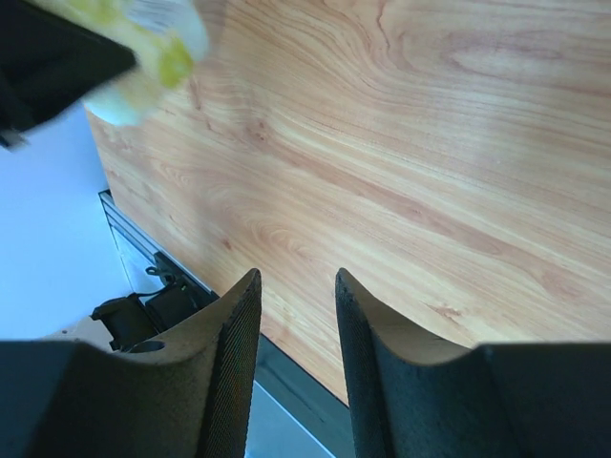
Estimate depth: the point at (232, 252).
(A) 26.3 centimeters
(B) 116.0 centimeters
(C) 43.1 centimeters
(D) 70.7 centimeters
C
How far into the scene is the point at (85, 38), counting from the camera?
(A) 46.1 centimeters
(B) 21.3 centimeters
B
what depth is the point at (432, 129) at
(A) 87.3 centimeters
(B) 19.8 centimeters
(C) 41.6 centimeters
B
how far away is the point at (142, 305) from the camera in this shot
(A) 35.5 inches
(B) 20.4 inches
B
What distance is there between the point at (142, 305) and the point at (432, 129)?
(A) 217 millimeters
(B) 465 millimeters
B
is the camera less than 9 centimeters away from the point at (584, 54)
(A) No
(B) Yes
A
